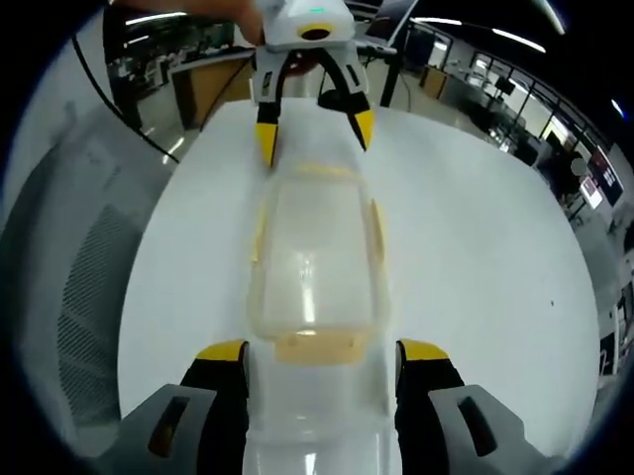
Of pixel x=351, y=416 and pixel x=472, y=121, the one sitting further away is pixel x=472, y=121.
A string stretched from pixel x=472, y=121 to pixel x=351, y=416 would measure 478.5 cm.
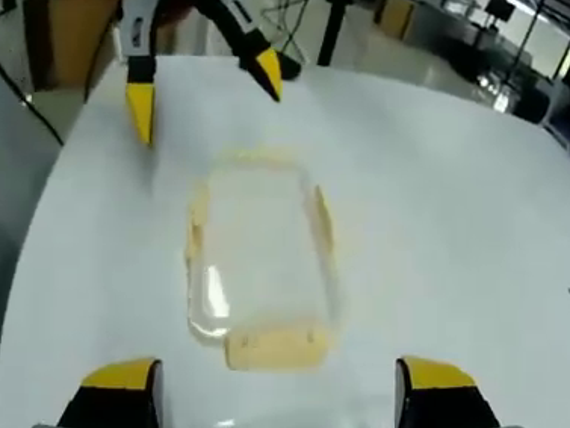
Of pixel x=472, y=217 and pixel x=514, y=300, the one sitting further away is pixel x=472, y=217.
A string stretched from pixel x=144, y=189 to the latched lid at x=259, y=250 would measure 11.6 cm.
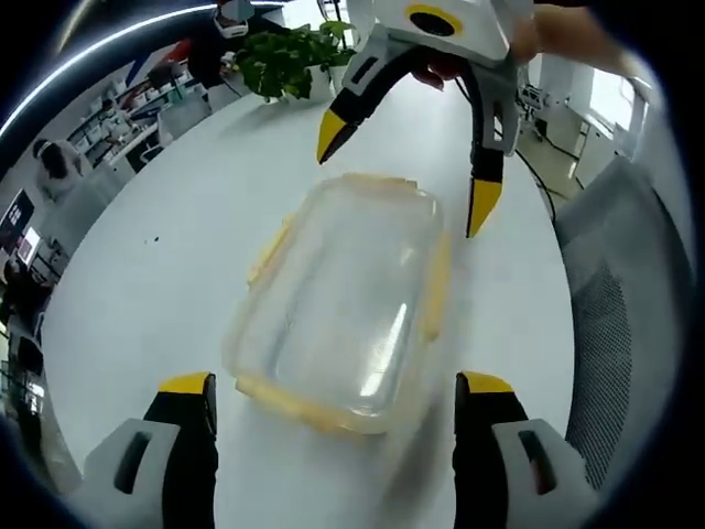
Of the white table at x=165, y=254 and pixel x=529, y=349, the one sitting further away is the white table at x=165, y=254.
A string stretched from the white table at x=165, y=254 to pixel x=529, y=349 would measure 46.3 cm.
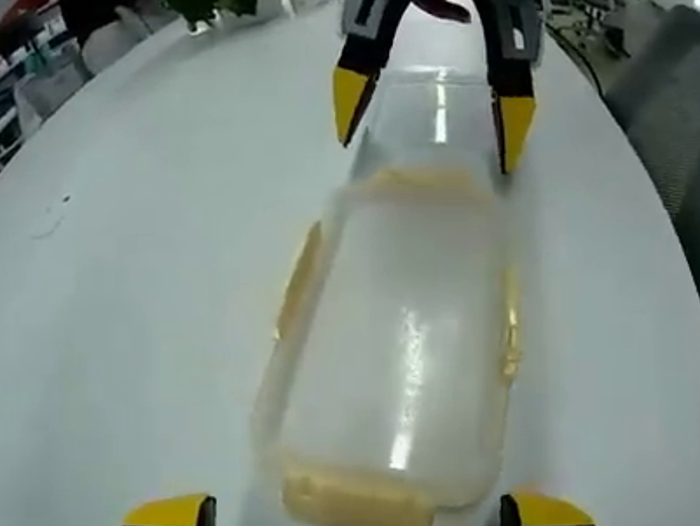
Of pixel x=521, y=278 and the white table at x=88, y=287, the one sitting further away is the white table at x=88, y=287.
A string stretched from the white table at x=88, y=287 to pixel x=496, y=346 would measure 29.7 cm.
